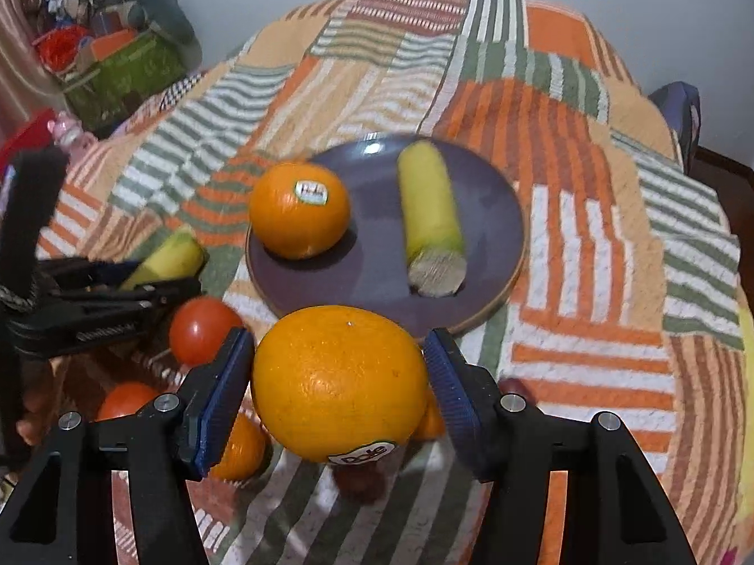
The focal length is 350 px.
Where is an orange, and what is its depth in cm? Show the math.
Pixel: (297, 204)
Endpoints: (248, 210), (350, 210)
Span in the image = 350 - 248 = 102 px
True span ≈ 6.5 cm
Depth = focal length · true span / span in the image = 350 · 6.5 / 102 = 22.3 cm
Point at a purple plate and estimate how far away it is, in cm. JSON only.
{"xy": [363, 272], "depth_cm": 22.4}
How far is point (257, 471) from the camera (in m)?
0.14
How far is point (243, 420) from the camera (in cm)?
14.7
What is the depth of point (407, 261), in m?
0.20
